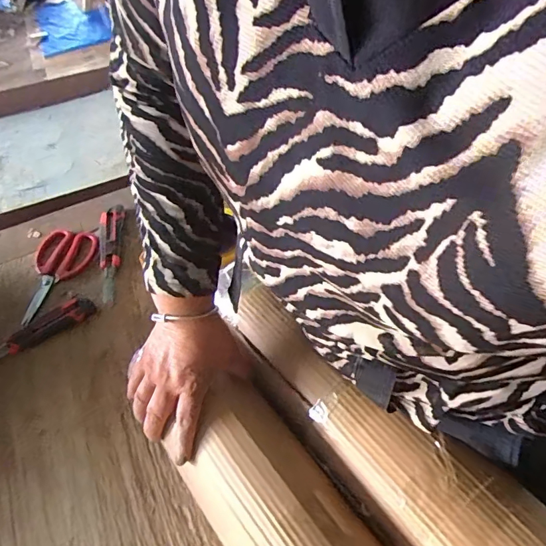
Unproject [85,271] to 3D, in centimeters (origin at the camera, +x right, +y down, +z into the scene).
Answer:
(-31.3, -0.2, 71.2)

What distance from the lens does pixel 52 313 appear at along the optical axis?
656 millimetres

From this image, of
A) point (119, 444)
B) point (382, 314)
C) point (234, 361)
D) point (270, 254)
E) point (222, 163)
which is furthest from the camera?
point (119, 444)

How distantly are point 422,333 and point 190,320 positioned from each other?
0.900 ft

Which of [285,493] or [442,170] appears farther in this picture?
[285,493]

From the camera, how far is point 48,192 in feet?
3.767

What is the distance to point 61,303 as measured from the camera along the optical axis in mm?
672

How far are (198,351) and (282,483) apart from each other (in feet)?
0.486

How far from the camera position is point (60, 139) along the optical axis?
1.285 meters

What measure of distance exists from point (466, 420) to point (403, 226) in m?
0.292

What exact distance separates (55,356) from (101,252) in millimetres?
194

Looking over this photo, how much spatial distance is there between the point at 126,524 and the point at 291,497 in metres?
0.223

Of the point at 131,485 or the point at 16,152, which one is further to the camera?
the point at 16,152

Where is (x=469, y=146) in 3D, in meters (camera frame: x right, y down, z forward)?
(0.058, -0.037, 0.141)

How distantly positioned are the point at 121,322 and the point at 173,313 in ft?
0.899

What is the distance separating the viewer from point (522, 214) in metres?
0.137

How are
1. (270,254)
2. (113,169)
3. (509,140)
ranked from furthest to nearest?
(113,169) → (270,254) → (509,140)

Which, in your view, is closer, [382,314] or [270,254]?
[382,314]

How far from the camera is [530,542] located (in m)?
0.367

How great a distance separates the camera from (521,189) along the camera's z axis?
13.6 cm

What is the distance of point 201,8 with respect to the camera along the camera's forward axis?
0.623 ft

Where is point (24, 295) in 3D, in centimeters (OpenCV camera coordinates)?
(-42.9, 3.9, 72.7)

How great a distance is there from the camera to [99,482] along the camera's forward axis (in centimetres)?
51.0
